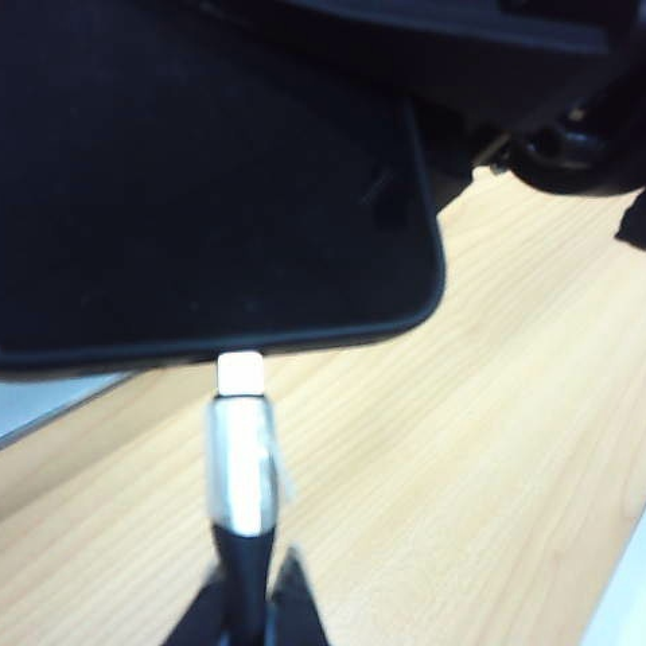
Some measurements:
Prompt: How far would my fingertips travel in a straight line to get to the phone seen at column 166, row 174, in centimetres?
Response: 6.2

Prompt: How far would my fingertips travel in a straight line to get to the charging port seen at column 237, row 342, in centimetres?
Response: 3.6

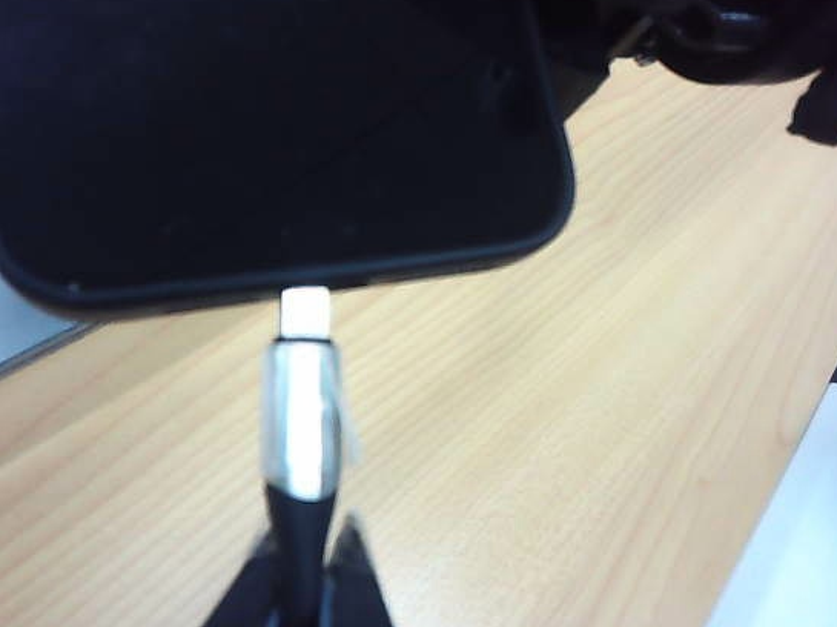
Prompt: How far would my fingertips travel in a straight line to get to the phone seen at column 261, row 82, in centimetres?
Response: 6.2

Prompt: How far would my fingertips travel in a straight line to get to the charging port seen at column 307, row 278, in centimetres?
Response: 3.7

